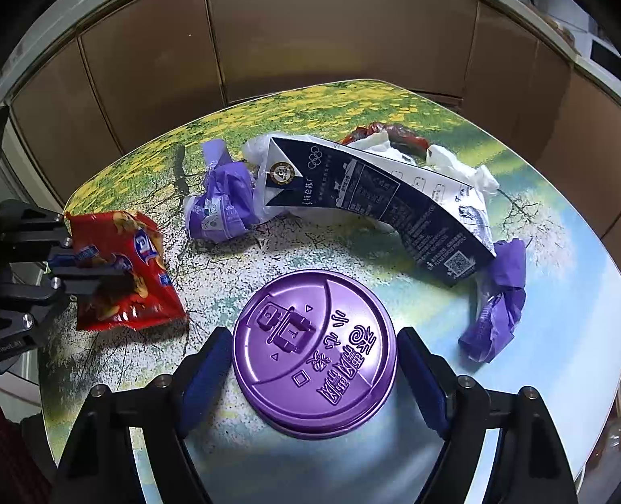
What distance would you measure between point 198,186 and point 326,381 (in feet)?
0.637

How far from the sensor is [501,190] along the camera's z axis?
18.9cm

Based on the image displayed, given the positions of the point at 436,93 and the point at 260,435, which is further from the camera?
the point at 436,93

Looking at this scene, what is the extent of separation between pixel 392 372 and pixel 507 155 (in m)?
0.320

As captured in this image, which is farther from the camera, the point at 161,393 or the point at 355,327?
the point at 355,327

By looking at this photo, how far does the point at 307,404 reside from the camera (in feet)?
0.286

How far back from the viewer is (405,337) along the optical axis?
0.334 feet

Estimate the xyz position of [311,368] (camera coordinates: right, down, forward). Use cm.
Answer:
(0.0, 4.9, 9.6)

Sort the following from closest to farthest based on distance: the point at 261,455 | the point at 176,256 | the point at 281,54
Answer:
the point at 261,455
the point at 176,256
the point at 281,54

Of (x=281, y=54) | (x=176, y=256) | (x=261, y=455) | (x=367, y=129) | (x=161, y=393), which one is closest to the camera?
(x=161, y=393)

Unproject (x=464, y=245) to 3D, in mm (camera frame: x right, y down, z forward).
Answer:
(79, -4, 110)

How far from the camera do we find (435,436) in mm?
86

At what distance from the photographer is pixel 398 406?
0.098 meters

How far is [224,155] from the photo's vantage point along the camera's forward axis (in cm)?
16.6

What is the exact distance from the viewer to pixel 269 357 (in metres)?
0.100

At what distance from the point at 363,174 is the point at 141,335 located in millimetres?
161

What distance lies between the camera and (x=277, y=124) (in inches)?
10.65

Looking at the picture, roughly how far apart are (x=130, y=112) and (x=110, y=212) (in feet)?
1.484

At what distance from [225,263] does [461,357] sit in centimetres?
15.2

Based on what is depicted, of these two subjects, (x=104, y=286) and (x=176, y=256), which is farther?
(x=176, y=256)

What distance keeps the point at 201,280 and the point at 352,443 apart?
0.128 m

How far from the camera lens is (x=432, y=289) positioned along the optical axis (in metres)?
0.134

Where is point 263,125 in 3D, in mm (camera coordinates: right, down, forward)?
(-57, -155, 272)
